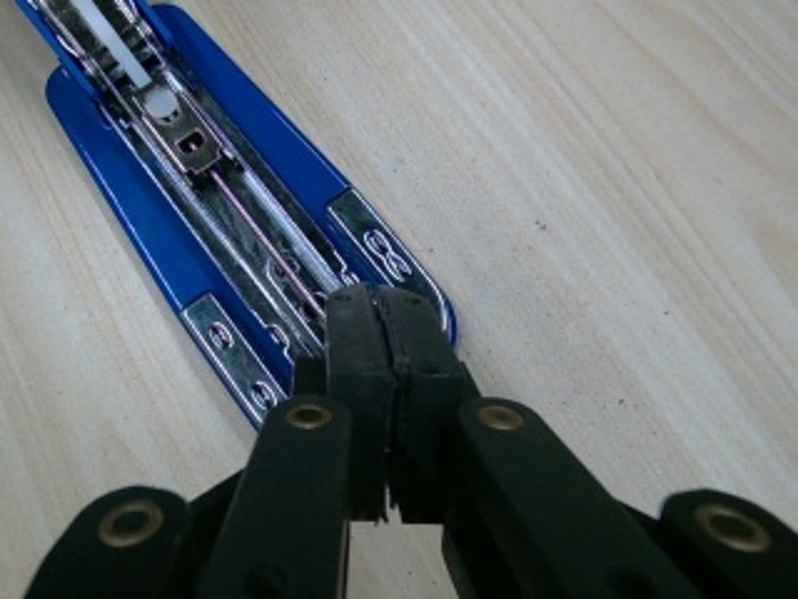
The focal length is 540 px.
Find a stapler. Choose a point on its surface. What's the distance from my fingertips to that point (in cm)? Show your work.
Where the fingertips would meet: pixel (368, 330), depth: about 11.2 cm
Stapler: pixel (250, 225), depth: about 13.3 cm
Ahead = object depth - fingertip depth = 13.3 - 11.2 = 2.1 cm
Right of the fingertips: about -2.7 cm
Down from the fingertips: about -2.4 cm
Distance = sqrt(ahead^2 + right^2 + down^2) = sqrt(2.1^2 + (-2.7)^2 + (-2.4)^2) = 4.2 cm
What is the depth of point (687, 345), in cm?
13.7
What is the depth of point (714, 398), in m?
0.134
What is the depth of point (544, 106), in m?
0.155
